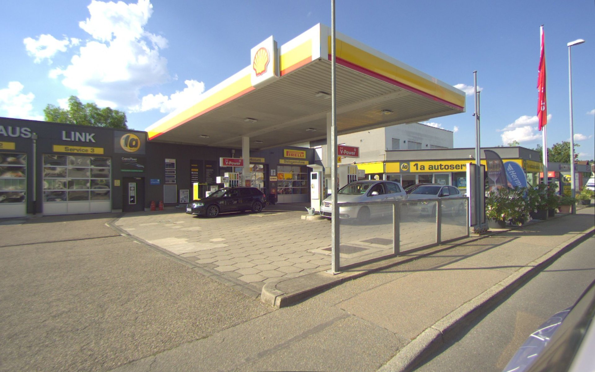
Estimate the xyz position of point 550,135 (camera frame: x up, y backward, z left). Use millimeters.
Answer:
(1949, -13134, -10960)

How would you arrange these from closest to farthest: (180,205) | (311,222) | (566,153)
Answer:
(311,222) < (180,205) < (566,153)

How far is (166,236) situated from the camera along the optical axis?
31.5 feet

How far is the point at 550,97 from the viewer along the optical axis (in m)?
13.1

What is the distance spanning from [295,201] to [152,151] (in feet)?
43.7

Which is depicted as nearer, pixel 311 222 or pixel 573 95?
pixel 311 222

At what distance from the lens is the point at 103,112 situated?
33314 mm

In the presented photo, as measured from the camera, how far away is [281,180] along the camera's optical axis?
34.0 meters

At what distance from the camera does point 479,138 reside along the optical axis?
8384 mm

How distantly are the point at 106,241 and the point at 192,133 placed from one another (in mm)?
11906

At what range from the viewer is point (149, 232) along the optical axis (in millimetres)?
10662

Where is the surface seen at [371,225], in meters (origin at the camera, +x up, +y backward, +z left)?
(-1.38, -10.22, -2.59)

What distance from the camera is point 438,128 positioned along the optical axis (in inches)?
1164

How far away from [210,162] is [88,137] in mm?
7802

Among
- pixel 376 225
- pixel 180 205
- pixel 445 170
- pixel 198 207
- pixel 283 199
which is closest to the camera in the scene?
pixel 376 225

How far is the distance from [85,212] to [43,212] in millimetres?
1941

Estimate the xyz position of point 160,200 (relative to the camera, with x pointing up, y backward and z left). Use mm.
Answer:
(-1181, -20664, 8905)

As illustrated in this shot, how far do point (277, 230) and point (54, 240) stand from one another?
22.3 ft

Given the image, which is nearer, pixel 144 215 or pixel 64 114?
pixel 144 215

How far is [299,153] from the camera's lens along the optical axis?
28.9 metres

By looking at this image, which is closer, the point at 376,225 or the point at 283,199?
the point at 376,225

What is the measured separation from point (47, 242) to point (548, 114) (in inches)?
745

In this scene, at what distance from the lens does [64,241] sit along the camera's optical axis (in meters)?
8.77
